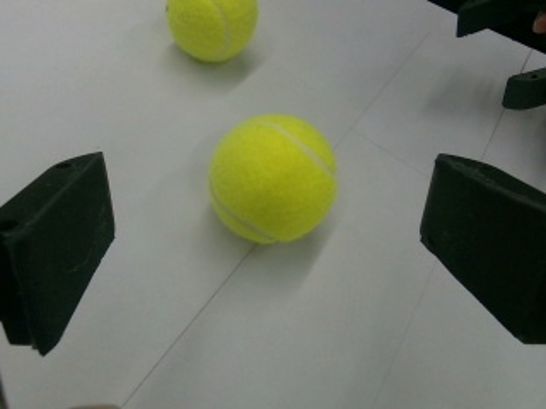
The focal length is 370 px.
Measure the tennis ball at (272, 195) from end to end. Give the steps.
Real size ≈ 6.3 cm
Edge pixels: (272, 115), (272, 242)
Size in the image = 242 − 115 = 127 px
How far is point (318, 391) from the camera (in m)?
0.17
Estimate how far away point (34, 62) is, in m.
0.26
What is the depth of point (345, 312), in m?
0.20
